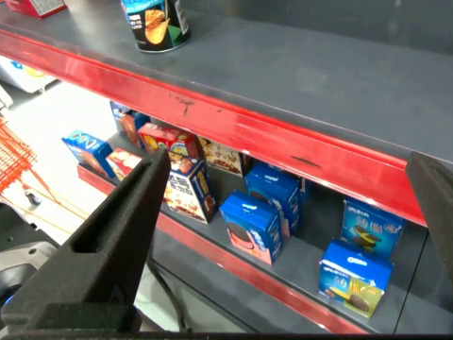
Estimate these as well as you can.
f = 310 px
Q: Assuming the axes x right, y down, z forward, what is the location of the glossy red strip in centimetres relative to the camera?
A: -7.1, 19.1, 62.5
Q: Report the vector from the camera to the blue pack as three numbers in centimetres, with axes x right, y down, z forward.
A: 12.5, 14.9, 44.5
